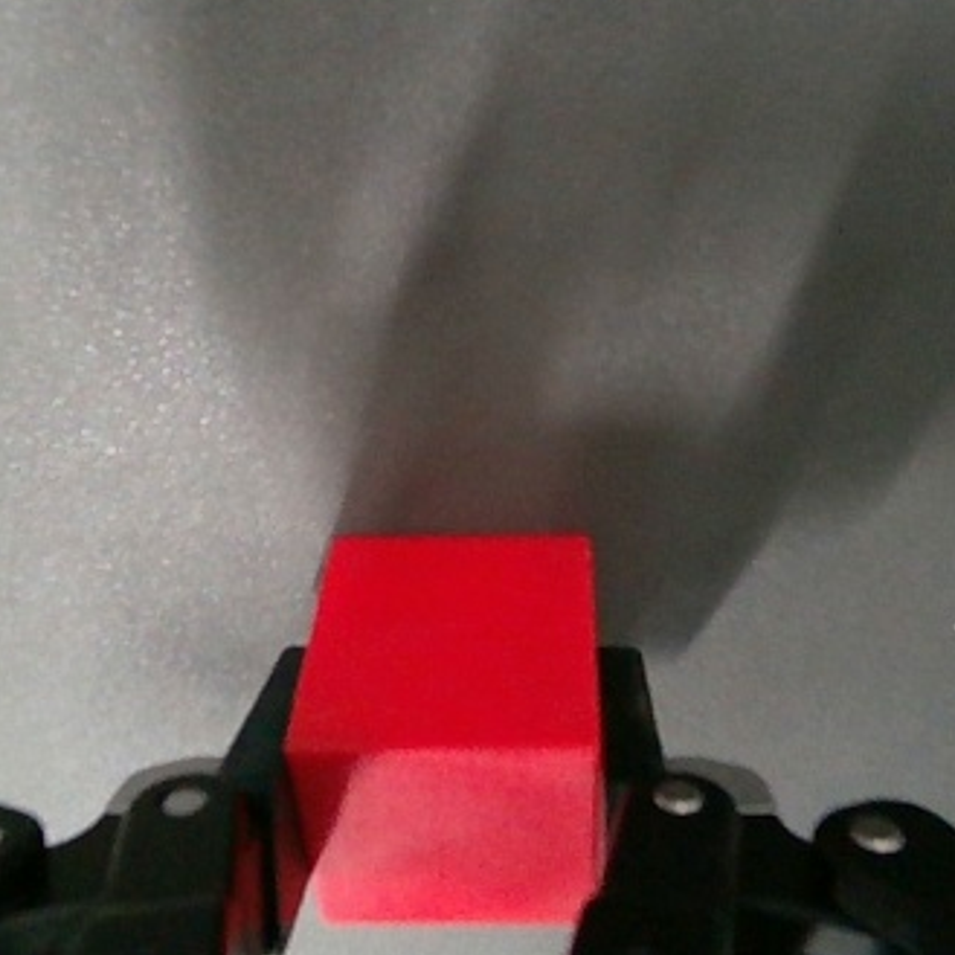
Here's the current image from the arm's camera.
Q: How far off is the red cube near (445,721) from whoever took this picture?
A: ~126 mm.
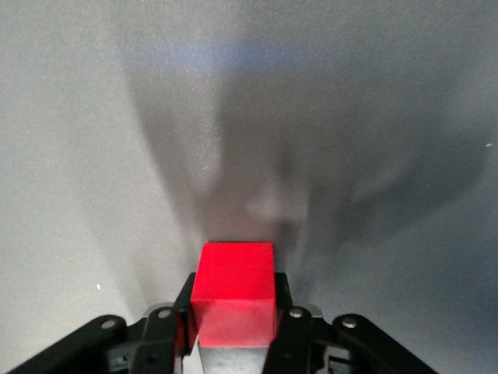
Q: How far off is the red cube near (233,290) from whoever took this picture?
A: ~127 mm.
